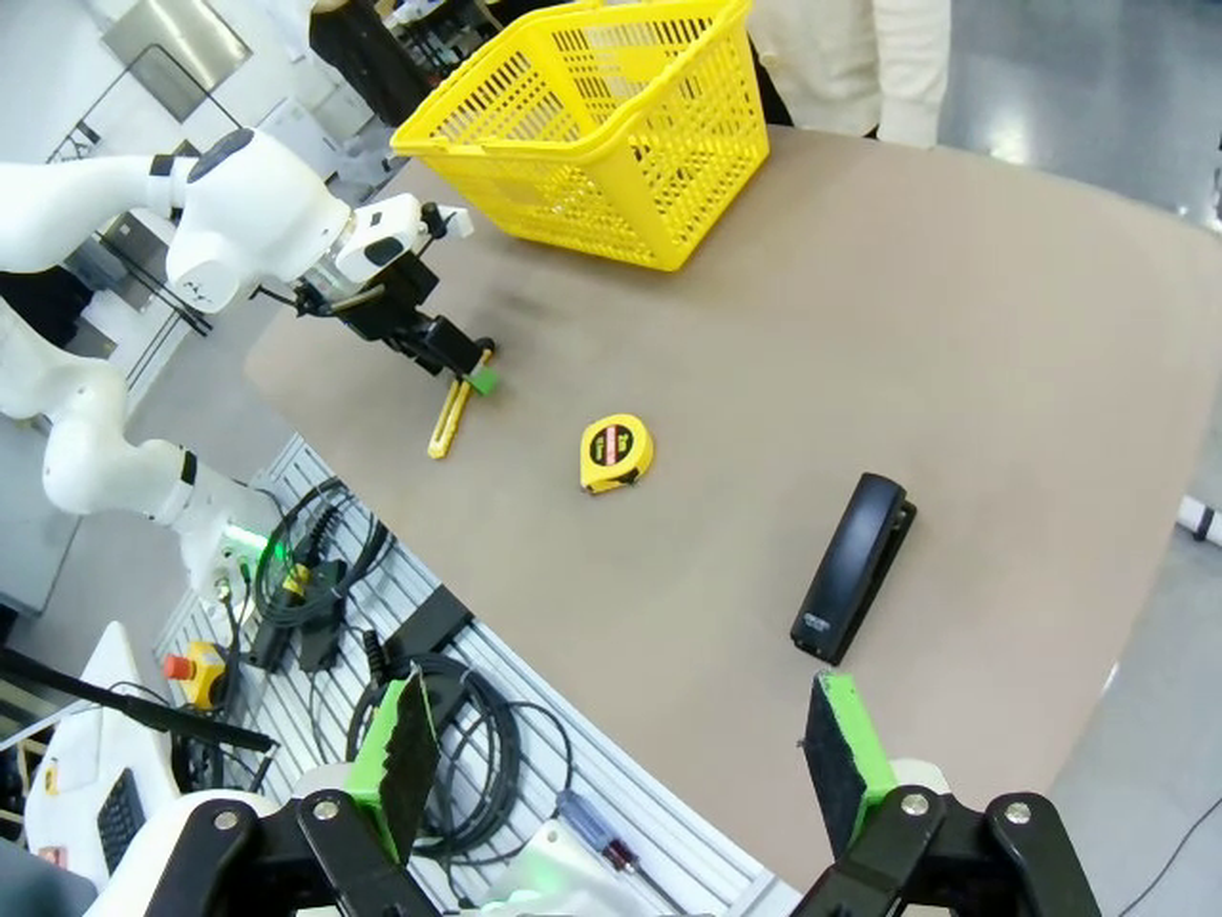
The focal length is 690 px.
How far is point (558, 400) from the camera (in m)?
0.632
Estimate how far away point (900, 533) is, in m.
0.421
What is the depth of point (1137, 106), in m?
1.504
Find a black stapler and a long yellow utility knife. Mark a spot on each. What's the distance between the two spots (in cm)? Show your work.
Black stapler: at (854, 566), depth ≈ 38.9 cm
Long yellow utility knife: at (453, 419), depth ≈ 67.8 cm
Gap in the image plane ≈ 32.0 cm
Depth gap = 67.8 - 38.9 = 28.9 cm
Straight-line distance = √(gap in the image plane² + depth gap²) = √(32.0² + 28.9²) = 43.1 cm
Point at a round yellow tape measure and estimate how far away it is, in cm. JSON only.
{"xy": [611, 453], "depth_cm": 54.5}
